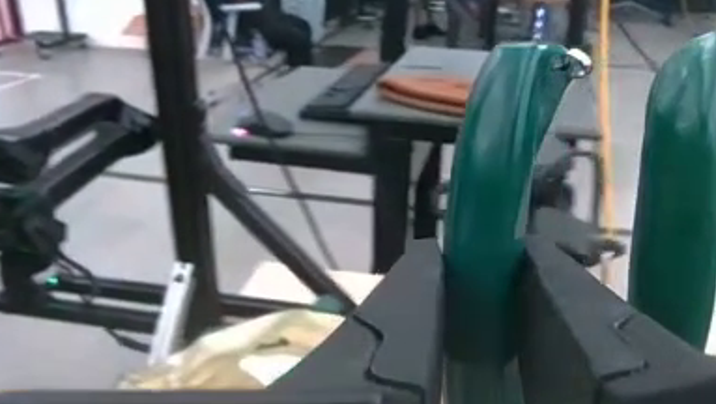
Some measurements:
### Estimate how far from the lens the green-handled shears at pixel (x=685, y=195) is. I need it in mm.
~94mm

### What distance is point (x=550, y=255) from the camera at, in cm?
~9.4cm

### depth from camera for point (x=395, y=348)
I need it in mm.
~66mm

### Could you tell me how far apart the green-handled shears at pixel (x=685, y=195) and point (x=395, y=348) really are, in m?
~0.058m

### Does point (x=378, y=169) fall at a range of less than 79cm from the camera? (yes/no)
no

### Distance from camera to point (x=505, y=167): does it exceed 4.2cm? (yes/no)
yes

